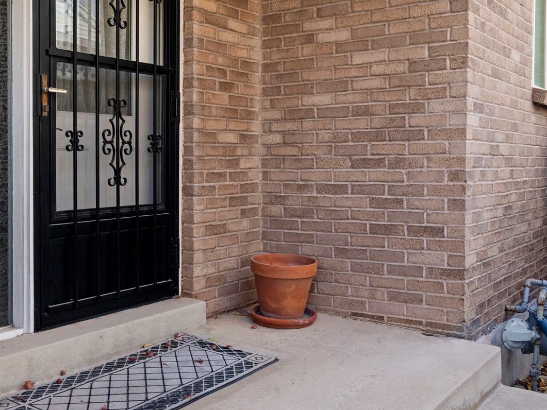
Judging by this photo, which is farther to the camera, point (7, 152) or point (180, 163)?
point (180, 163)

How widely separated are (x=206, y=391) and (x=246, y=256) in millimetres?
1451

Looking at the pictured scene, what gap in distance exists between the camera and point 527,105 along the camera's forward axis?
14.7ft

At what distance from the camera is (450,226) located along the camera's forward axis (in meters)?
3.51

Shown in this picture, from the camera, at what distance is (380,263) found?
3.71 meters

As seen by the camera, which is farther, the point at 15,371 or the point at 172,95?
the point at 172,95

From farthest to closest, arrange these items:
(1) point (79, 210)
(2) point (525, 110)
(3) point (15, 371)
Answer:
(2) point (525, 110) > (1) point (79, 210) > (3) point (15, 371)

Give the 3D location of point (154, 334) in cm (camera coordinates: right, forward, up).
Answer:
(-59, 314, -63)

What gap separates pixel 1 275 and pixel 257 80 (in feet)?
6.56

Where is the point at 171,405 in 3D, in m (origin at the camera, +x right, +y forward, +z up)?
(-0.38, 2.42, -0.74)

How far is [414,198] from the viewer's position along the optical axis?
3.59 m

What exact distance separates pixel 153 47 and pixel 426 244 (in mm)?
1827

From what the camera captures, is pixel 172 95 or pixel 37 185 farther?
pixel 172 95

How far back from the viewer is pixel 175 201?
352cm

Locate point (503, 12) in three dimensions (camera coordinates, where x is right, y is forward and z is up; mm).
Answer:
(1404, 3944, 1187)

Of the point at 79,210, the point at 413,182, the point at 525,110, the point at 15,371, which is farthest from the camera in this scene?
the point at 525,110

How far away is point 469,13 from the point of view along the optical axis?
3.40 meters

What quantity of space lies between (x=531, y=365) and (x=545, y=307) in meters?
0.66

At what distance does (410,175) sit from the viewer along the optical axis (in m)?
3.60

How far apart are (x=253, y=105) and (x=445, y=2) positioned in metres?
1.27

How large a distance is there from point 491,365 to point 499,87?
5.50ft

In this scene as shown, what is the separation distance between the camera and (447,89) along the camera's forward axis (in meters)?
3.46

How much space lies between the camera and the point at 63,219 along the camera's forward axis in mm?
2915
